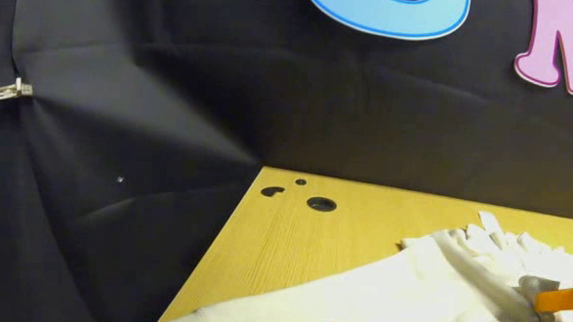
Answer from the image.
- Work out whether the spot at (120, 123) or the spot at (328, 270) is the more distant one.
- The spot at (120, 123)
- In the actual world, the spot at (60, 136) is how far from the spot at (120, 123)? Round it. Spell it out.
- Twelve centimetres
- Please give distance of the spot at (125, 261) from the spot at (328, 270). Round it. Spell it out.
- Forty-two centimetres
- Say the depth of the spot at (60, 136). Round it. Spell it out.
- Forty-four centimetres
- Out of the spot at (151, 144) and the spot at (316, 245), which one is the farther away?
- The spot at (151, 144)
